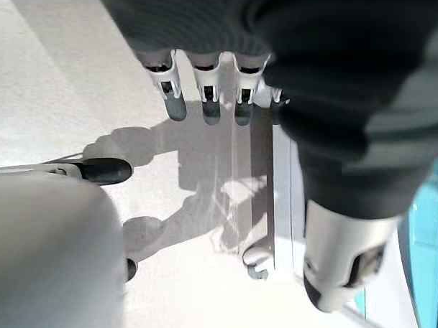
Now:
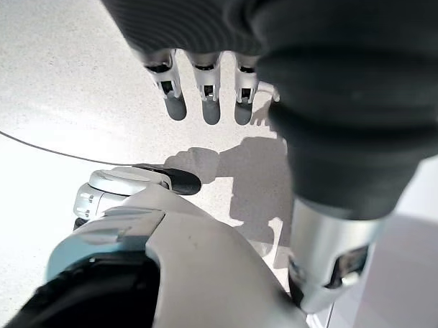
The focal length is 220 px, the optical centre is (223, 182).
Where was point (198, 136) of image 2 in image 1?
[108, 114]
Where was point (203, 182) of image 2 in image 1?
[133, 164]
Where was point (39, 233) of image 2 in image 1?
out of view
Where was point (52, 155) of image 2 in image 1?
out of view
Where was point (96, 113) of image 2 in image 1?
out of view
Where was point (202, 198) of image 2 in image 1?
[139, 180]
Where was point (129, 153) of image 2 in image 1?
[29, 156]
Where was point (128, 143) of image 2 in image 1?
[23, 144]
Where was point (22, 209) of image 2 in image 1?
out of view
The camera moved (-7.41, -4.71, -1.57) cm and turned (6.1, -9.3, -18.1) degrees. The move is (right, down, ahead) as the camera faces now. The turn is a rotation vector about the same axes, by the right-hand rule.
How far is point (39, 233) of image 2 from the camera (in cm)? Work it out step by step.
Same point in image 1: out of view, so can't triangulate
Depth by eye ≈ 59.5 cm
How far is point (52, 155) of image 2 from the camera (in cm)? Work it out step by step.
Same point in image 1: out of view, so can't triangulate
Depth by eye ≈ 59.5 cm
